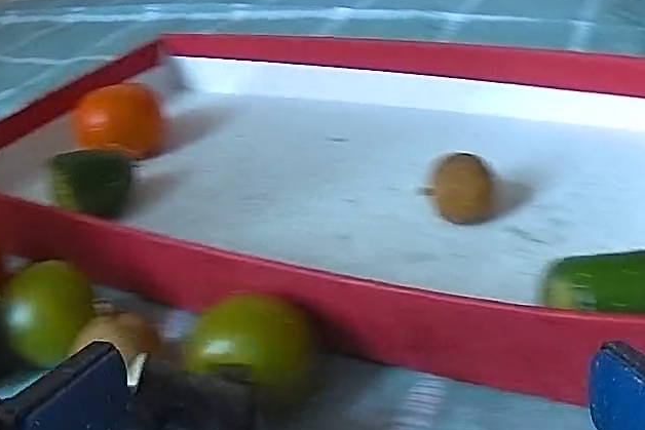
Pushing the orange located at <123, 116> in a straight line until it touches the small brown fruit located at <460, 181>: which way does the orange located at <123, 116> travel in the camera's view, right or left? right
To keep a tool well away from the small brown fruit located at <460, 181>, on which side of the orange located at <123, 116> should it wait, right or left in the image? left
